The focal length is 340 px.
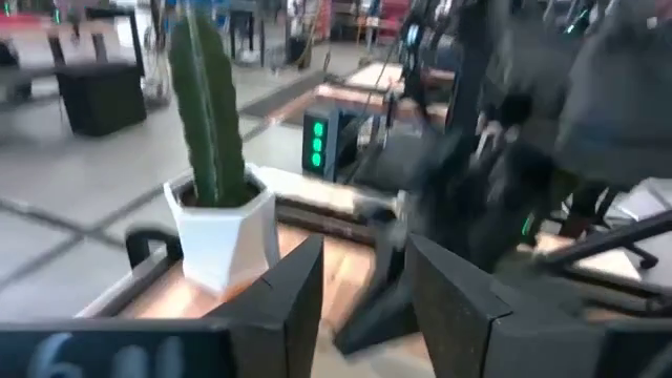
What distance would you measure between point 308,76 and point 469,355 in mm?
5896

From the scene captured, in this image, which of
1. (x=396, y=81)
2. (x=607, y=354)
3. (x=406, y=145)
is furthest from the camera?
(x=396, y=81)

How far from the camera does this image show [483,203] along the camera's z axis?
0.207m

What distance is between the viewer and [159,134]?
3184 mm

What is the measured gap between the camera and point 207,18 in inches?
14.53

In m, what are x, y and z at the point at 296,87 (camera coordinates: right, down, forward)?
(-0.605, -1.514, 4.934)

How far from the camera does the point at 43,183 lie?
230.1cm

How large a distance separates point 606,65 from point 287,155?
2.843 m

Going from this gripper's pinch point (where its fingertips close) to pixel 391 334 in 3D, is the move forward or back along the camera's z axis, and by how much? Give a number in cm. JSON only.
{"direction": "forward", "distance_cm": 9.8}

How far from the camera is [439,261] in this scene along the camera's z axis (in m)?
0.084

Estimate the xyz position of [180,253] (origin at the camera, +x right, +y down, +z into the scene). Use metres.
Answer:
(-0.246, 0.096, 0.525)

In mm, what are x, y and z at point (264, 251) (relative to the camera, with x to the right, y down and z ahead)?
(-107, 86, 493)

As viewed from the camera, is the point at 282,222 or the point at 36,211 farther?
the point at 36,211

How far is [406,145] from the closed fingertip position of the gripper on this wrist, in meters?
0.112

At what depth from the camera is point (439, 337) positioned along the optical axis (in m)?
0.080

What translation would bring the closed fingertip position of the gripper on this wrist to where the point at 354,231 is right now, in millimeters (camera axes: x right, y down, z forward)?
(19, 51, 499)

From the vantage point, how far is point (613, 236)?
1.512 ft

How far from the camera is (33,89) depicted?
305.4 cm

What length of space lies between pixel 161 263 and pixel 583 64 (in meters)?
0.540

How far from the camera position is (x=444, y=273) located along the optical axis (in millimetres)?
77

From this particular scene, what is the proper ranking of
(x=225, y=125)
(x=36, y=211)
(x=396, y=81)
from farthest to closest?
(x=36, y=211) → (x=396, y=81) → (x=225, y=125)

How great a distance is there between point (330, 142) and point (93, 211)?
1.555 meters

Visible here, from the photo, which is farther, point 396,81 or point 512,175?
point 396,81

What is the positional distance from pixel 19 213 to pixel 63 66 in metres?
1.447

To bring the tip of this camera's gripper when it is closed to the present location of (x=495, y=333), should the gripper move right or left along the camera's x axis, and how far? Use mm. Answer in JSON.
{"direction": "right", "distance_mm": 17}

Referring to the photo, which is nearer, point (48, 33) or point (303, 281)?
point (303, 281)

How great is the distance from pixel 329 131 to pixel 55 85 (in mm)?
3076
